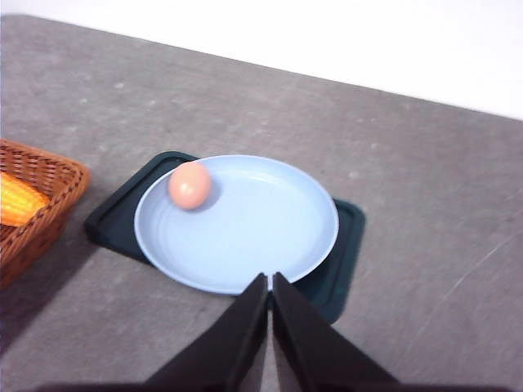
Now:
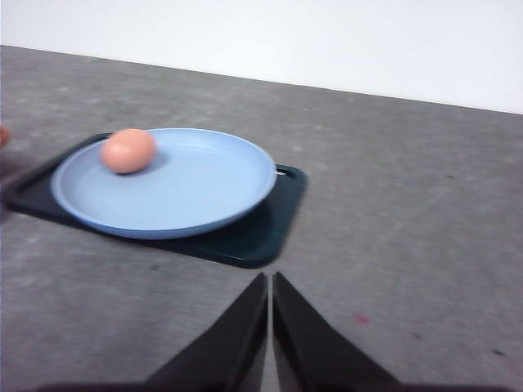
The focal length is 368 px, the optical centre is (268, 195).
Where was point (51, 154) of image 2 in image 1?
[121, 176]
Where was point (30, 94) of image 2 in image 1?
[89, 91]
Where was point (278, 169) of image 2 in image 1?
[337, 208]
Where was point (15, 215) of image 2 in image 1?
[98, 248]
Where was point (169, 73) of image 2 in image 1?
[220, 66]
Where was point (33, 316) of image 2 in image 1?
[129, 370]
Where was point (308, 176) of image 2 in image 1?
[366, 213]
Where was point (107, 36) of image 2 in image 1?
[158, 20]
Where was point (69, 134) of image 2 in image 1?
[134, 148]
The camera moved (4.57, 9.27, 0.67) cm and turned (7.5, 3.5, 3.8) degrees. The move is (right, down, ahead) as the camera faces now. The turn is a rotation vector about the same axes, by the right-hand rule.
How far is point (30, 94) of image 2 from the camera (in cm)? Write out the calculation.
Match in image 1: (89, 91)
Lens distortion: small
With the camera's turn undone = (89, 91) rotated by (-7.5, -3.5, -3.8) degrees = (60, 152)
Shift in y = 152 - 94 = 58 px
Pixels from centre = 152 - 195 = -43 px
Depth = (focal length × move down - pixels from centre × move ahead) / shift = (368 × 9.27 - (-43) × 0.67) / 58 = (3411.36 - (-28.81)) / 58 = 3440.17 / 58 = 59.3 cm
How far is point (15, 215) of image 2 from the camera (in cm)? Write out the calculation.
Match in image 1: (98, 248)
Lens distortion: small
With the camera's turn undone = (98, 248) rotated by (-7.5, -3.5, -3.8) degrees = (70, 314)
Shift in y = 314 - 215 = 99 px
Pixels from centre = 314 - 195 = 119 px
Depth = (focal length × move down - pixels from centre × move ahead) / shift = (368 × 9.27 - 119 × 0.67) / 99 = (3411.36 - 79.73) / 99 = 3331.63 / 99 = 33.7 cm
